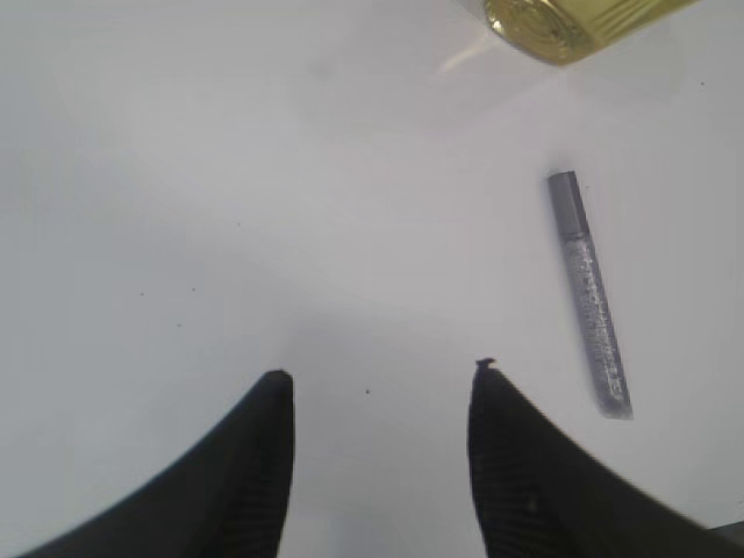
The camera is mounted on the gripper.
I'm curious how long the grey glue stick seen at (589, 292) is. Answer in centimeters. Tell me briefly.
13cm or so.
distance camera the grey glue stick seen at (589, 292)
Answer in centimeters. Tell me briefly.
28cm.
